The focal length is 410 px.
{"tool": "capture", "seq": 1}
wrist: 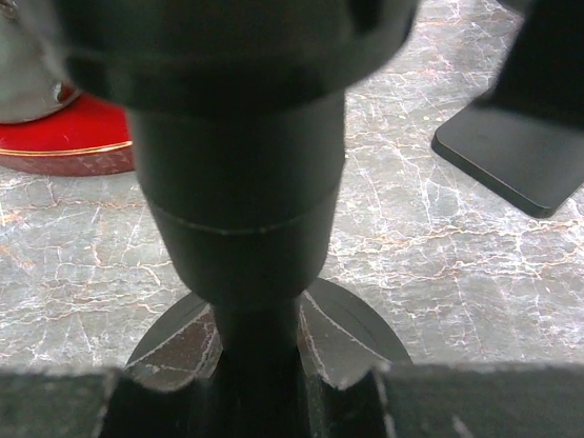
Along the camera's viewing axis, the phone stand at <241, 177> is 5.0 cm out.
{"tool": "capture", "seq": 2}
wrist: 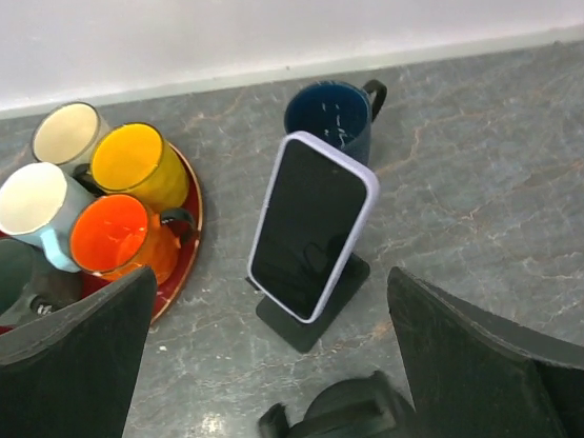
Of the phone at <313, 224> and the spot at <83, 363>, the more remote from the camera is the phone at <313, 224>.
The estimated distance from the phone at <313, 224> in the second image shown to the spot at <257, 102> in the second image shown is 30.7 cm.
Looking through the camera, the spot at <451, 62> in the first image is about 26.7 cm away.
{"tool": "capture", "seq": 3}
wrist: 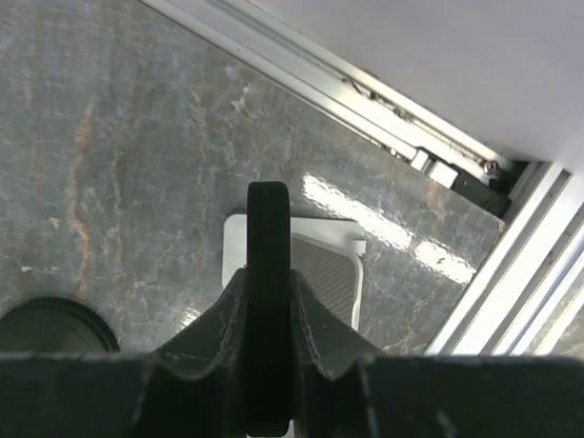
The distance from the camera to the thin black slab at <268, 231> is 12.1 cm.
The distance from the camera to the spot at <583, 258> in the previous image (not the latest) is 40.4 cm.
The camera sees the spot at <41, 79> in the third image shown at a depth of 31.0 cm.
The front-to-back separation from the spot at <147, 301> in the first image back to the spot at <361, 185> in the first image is 3.2 cm.
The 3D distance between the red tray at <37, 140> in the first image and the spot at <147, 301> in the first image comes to 13.2 cm.
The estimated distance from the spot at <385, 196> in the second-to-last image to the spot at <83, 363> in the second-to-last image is 40.8 cm.
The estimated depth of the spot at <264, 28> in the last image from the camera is 34.4 cm.
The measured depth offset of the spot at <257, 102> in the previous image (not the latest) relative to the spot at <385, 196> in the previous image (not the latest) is 8.6 cm.
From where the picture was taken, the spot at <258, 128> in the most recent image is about 32.0 cm away.
